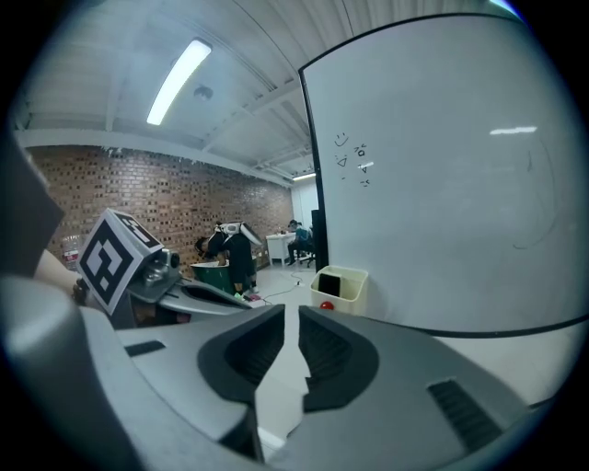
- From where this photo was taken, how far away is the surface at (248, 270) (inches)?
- 79.8 in
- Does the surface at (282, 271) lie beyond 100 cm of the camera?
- yes
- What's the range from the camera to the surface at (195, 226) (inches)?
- 79.8 in
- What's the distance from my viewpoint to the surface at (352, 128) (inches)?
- 11.4 in
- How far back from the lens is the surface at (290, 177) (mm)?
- 3983 mm
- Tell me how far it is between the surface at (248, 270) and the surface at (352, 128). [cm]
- 211.2 cm
